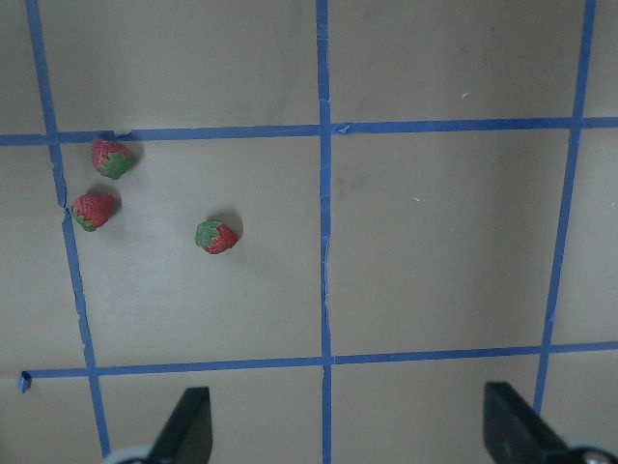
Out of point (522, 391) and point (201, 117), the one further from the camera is point (522, 391).
